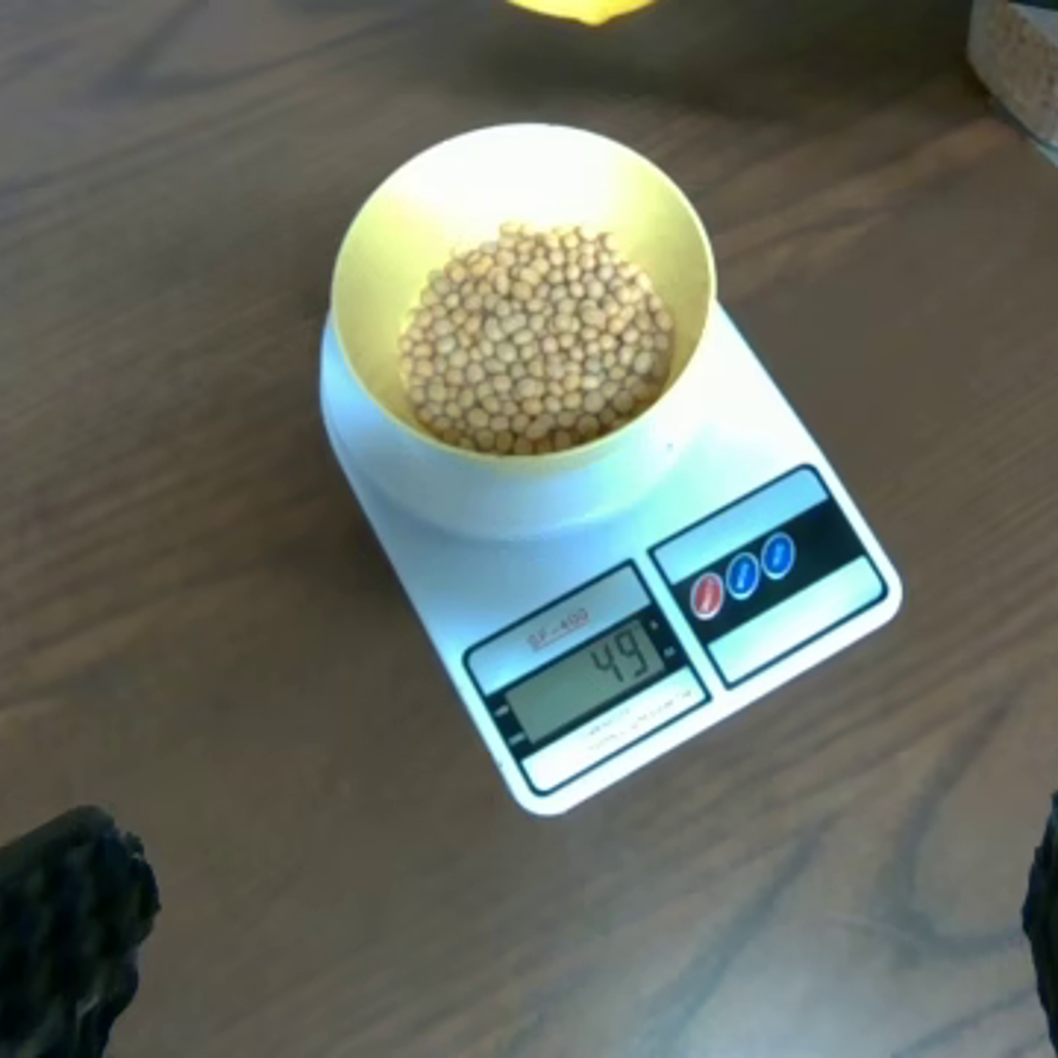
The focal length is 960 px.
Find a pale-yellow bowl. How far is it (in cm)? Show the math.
Position in the image: (542, 174)
Opposite edges: (345, 242), (698, 344)
Apparent size = √((698 − 345)² + (344 − 242)²) = 367 px
Physical size ≈ 11.8 cm
Depth = focal length × physical size ÷ apparent size = 960 × 11.8 ÷ 367 = 30.9 cm
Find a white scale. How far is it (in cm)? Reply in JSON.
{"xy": [621, 627], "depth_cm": 32.7}
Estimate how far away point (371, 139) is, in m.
0.42
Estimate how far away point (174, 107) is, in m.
0.43
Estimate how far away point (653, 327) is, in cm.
32.8
